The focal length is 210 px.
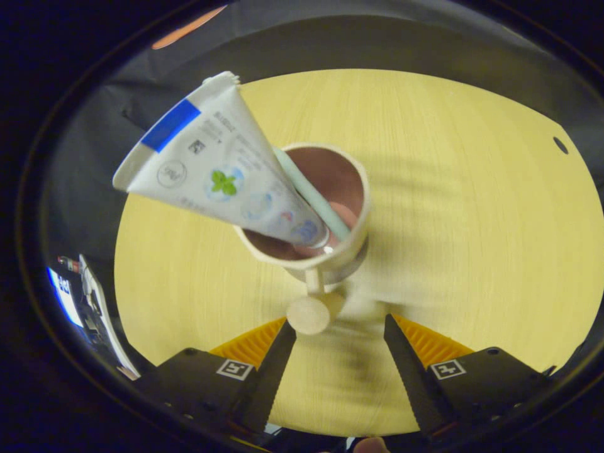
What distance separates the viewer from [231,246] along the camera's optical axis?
10.35 inches

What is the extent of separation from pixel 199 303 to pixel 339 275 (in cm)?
22.3

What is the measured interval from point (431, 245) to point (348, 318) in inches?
5.28

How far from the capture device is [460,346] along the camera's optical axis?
68 mm

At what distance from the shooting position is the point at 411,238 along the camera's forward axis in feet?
0.662

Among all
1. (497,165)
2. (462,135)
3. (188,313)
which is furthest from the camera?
(188,313)

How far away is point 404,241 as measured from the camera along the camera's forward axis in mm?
203

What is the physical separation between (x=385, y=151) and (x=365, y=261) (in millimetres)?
165

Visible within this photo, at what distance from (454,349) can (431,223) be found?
0.170m

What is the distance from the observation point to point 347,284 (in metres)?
0.210

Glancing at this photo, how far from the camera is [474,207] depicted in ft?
0.606

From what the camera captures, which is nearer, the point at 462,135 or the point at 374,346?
the point at 374,346

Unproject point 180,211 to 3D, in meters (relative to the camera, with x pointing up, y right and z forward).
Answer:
(0.031, -0.222, 0.317)

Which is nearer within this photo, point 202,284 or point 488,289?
point 488,289

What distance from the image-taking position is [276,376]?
8.8cm

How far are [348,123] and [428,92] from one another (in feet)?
0.657

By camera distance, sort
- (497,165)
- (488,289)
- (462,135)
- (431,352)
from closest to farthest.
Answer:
(431,352), (488,289), (497,165), (462,135)

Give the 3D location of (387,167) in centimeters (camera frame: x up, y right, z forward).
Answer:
(8.8, 10.6, 22.9)

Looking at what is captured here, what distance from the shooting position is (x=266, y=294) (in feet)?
0.768

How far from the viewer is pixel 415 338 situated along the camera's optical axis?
9.2 cm

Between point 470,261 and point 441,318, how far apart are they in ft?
0.281

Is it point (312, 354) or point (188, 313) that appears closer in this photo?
point (312, 354)

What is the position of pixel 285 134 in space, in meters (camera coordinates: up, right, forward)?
(0.162, -0.032, 0.287)
